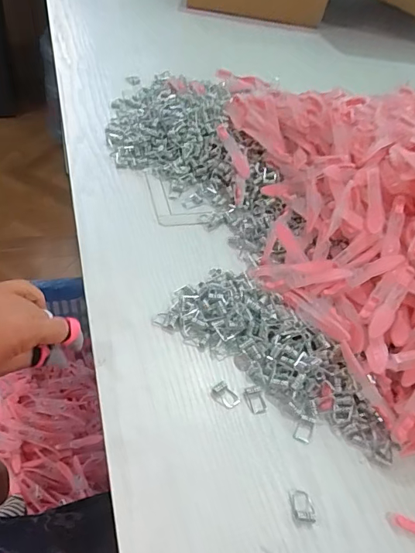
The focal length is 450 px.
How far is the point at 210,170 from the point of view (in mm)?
581

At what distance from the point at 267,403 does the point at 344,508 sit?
0.315 feet

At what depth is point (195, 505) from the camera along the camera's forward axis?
0.321 meters

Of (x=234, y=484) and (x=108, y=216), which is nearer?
(x=234, y=484)

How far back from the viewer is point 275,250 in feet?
1.669

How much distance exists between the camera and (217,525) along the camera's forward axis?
1.030 ft

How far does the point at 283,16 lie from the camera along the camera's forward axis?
3.333ft

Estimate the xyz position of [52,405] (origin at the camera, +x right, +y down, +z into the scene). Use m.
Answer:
(-0.271, 0.226, 0.737)

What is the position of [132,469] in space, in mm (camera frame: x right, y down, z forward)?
(-58, 150, 332)

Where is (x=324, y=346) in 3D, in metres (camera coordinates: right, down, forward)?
(0.097, 0.064, 0.407)

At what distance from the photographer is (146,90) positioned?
0.719 meters

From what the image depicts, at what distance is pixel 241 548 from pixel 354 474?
0.111 metres

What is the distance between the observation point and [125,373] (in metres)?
0.387

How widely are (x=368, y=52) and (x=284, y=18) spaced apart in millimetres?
182

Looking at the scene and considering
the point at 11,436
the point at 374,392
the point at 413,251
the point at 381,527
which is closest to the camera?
the point at 381,527

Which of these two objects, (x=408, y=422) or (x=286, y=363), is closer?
(x=408, y=422)

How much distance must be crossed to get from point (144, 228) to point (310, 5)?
71.9 centimetres

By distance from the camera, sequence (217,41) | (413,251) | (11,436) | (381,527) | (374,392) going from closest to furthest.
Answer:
(381,527), (374,392), (413,251), (11,436), (217,41)

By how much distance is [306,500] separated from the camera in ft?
1.115

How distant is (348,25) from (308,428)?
91.4cm

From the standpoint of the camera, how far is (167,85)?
73.4 cm

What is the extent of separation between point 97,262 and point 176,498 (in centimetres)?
25.4
